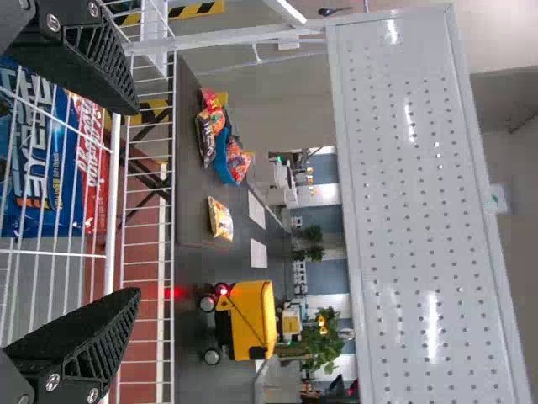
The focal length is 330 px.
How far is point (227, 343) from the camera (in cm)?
334.7
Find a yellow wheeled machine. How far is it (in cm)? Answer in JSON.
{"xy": [241, 305], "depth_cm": 329.8}
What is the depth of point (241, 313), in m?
3.288
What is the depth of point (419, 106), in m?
0.459
